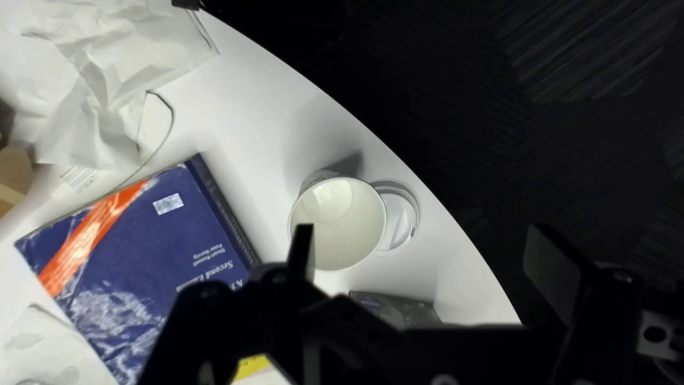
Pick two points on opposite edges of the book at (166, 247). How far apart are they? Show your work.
Actual size ~ 19.1 cm
Edge pixels: (68, 316), (228, 205)
Size in the image = sqrt((228 - 68)**2 + (316 - 205)**2) = 195 px
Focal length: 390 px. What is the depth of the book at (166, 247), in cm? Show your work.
Distance from the camera = focal length * actual size / size in the image = 390 * 19.1 / 195 = 38.2 cm
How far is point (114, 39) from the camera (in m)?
0.370
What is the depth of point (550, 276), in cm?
14.0
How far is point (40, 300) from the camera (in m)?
0.428
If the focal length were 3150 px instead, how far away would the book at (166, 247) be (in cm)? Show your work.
Distance from the camera = focal length * actual size / size in the image = 3150 * 19.1 / 195 = 308.5 cm
